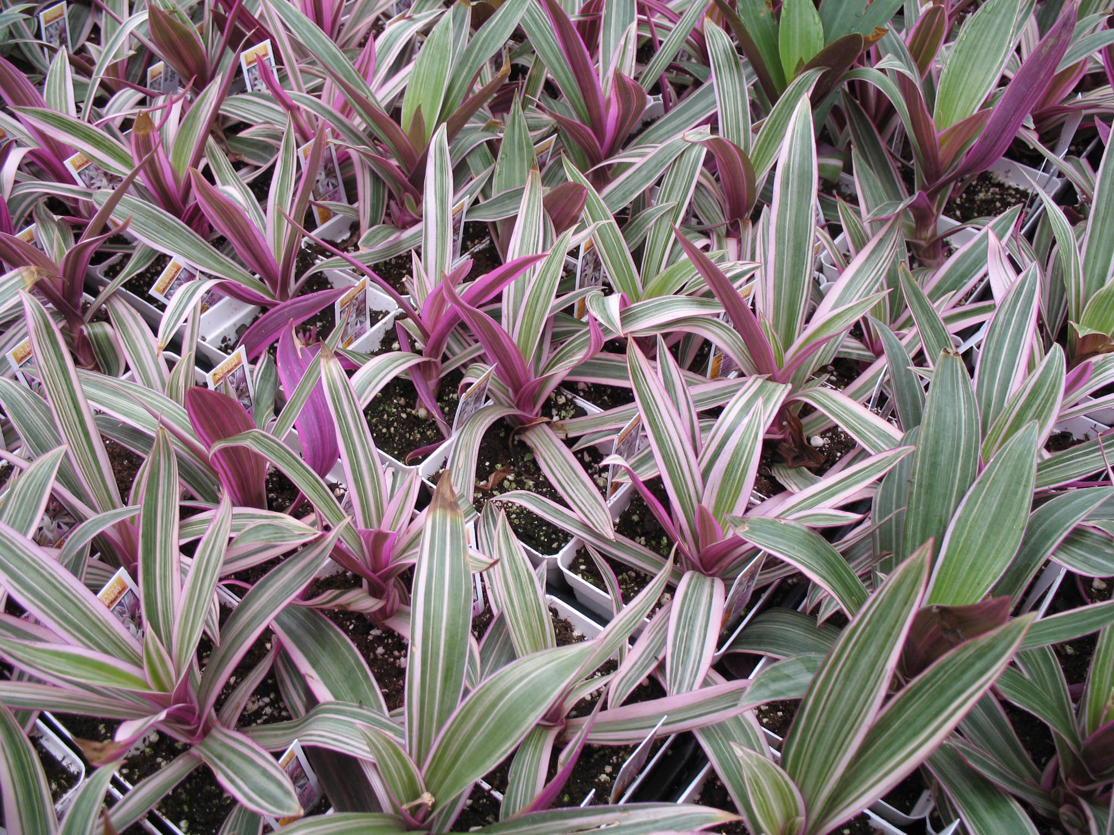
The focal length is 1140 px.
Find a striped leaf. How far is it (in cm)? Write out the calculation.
Position in the image: (437, 626)
Endpoints: (434, 795), (448, 474)
Size in pixels = sqrt((448 - 434)**2 + (795 - 474)**2) = 321 px
Real size ~ 17.4 cm
Distance = focal length * real size / size in pixels = 1140 * 17.4 / 321 = 61.8 cm
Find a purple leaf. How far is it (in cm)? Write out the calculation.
Position in the image: (1022, 96)
Endpoints: (964, 176), (1075, 9)
Size in pixels = sqrt((1075 - 964)**2 + (176 - 9)**2) = 201 px
Real size ~ 15.6 cm
Distance = focal length * real size / size in pixels = 1140 * 15.6 / 201 = 88.5 cm
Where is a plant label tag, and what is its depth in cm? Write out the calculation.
Position in the image: (324, 181)
Endpoints: (312, 143), (330, 218)
Size in pixels = sqrt((330 - 312)**2 + (218 - 143)**2) = 77 px
Real size ~ 6.8 cm
Distance = focal length * real size / size in pixels = 1140 * 6.8 / 77 = 100.7 cm
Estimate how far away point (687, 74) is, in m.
1.118
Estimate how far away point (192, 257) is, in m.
0.890
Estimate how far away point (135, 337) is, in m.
0.860
